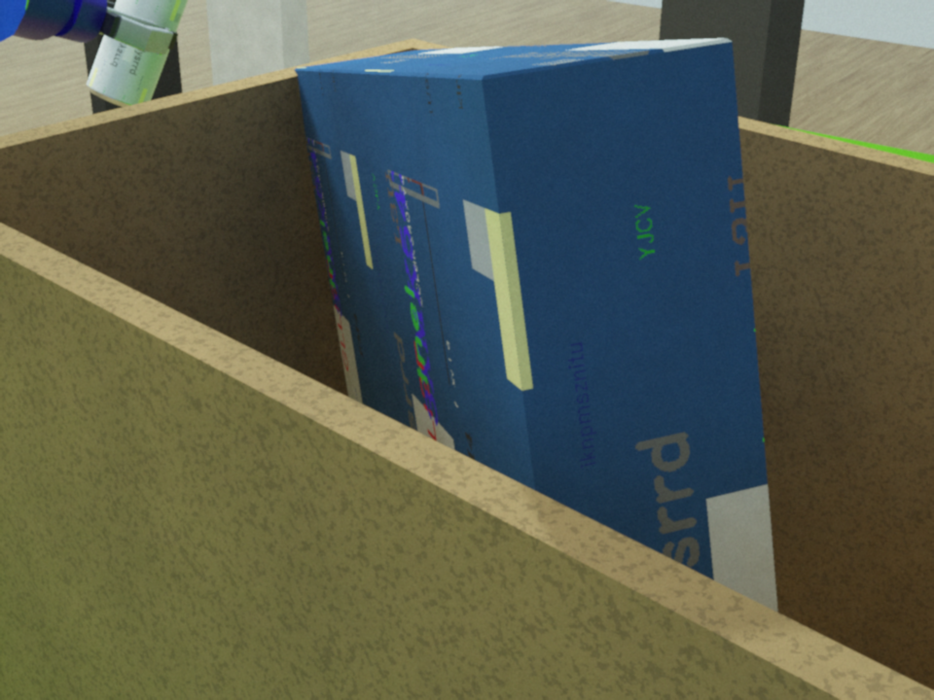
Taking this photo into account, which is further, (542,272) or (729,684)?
(542,272)

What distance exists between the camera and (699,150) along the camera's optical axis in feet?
0.91

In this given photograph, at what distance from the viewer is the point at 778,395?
1.625 feet

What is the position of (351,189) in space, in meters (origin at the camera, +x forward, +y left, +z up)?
(0.448, 0.041, 0.057)

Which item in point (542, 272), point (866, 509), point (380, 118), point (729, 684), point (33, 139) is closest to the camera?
point (729, 684)

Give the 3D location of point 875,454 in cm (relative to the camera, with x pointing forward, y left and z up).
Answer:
(47.4, -15.2, -3.9)

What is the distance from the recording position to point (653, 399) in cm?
28.6

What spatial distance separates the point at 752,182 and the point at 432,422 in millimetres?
167

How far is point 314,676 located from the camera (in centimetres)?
31.3

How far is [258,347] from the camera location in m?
0.56

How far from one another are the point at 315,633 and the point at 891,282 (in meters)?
0.25

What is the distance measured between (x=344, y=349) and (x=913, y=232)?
0.24 meters

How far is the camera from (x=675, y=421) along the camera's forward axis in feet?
0.95

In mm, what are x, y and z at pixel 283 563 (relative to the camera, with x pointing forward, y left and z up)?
(305, 44, -51)

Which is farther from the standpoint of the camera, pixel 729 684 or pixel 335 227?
pixel 335 227

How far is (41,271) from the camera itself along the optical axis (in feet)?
1.13

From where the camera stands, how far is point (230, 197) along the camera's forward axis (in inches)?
20.48

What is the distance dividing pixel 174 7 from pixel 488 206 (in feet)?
2.82

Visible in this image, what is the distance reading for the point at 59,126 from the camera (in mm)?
461

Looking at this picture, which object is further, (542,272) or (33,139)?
(33,139)

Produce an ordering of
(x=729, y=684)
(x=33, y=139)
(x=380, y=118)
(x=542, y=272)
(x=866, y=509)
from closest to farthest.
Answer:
1. (x=729, y=684)
2. (x=542, y=272)
3. (x=380, y=118)
4. (x=33, y=139)
5. (x=866, y=509)

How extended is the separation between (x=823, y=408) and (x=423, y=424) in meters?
0.17

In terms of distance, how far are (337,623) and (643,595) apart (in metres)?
0.10
